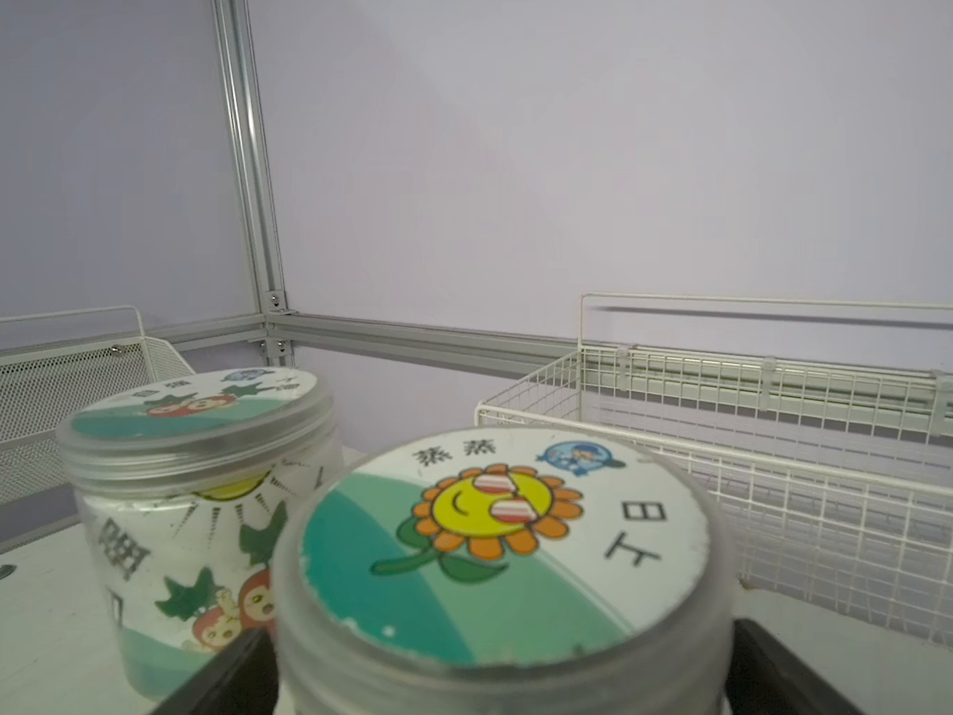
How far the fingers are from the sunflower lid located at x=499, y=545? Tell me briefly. Straight-line range from the fingertips to the sunflower lid located at x=499, y=545: 28 mm.
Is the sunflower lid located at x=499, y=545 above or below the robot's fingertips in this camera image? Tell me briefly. The sunflower lid located at x=499, y=545 appears above the robot's fingertips in the camera image.
